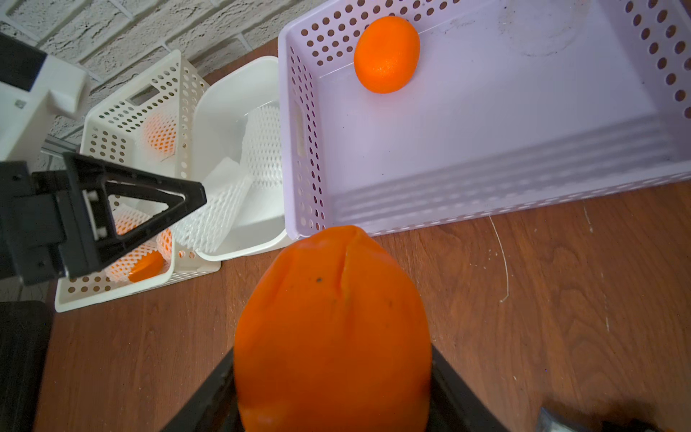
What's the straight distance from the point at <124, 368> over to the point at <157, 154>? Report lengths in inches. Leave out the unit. 13.2
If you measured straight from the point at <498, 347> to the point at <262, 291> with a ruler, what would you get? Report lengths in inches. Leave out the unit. 9.3
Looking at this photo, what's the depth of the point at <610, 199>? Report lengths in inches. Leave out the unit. 8.3
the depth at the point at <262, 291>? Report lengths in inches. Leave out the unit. 3.0
